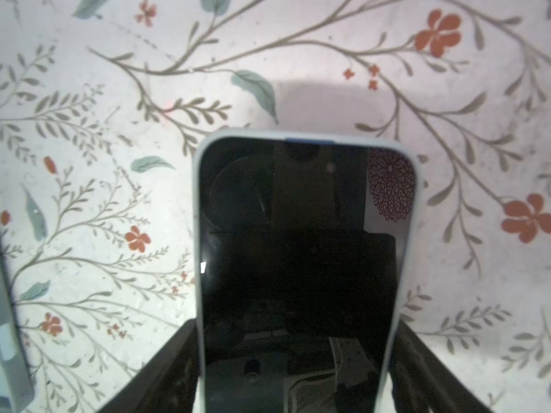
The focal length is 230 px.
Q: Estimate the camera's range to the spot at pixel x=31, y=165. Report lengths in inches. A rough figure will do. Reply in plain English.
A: The spot at pixel x=31, y=165 has a depth from the camera of 6 in.
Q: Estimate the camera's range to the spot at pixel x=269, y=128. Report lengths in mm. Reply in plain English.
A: The spot at pixel x=269, y=128 lies at roughly 104 mm from the camera.
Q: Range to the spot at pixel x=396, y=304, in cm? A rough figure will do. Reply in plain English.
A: The estimated depth of the spot at pixel x=396, y=304 from the camera is 8 cm.
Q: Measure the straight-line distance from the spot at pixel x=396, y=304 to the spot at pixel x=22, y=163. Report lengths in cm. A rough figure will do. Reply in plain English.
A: Between the spot at pixel x=396, y=304 and the spot at pixel x=22, y=163, the distance is 20 cm.
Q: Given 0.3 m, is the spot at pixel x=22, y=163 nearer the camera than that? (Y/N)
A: Y
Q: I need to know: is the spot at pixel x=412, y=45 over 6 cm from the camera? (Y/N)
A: Y
